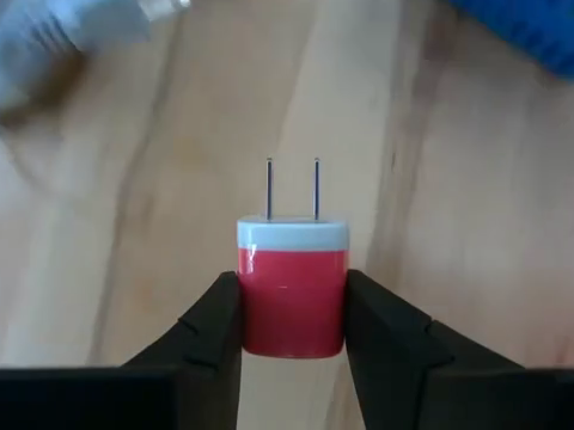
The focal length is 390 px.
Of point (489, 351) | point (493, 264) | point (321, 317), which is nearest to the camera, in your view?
point (489, 351)

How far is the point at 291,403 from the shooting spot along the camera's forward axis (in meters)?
0.141

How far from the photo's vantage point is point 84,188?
14.9 centimetres

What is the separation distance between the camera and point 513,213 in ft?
0.476

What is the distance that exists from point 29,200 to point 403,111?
15.1 centimetres

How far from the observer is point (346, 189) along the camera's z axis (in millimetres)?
147

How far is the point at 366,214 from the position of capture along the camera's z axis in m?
0.146

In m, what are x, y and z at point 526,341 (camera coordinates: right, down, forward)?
(0.084, 0.045, 0.141)

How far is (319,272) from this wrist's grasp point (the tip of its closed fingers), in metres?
0.022

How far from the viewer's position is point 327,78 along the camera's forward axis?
15.1cm

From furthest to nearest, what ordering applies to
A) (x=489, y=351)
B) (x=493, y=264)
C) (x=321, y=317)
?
(x=493, y=264)
(x=321, y=317)
(x=489, y=351)

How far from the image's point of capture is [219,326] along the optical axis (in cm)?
7.1

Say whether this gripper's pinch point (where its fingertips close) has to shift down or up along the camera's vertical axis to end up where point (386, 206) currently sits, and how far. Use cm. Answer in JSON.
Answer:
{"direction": "up", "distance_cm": 2.3}

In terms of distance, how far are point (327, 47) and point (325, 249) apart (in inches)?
3.76

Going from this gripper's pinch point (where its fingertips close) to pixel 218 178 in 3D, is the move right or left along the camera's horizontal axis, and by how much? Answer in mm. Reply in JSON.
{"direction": "left", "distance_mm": 29}

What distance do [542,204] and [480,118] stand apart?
1.50 inches

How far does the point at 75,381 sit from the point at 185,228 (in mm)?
115

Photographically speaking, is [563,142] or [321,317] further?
[563,142]

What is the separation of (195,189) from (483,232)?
10.8 cm

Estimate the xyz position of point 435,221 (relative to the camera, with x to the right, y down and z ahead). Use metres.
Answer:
(0.054, 0.002, 0.145)

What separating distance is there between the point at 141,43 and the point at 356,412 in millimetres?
165

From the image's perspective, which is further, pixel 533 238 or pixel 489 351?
pixel 533 238

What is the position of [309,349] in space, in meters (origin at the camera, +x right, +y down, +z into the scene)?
(0.005, 0.032, 0.091)

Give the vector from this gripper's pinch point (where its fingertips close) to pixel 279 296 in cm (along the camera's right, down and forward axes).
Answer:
(-0.4, -0.1, -2.0)

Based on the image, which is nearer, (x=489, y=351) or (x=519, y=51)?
(x=489, y=351)

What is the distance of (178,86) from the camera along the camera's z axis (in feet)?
0.497

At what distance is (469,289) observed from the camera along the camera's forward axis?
0.143 meters
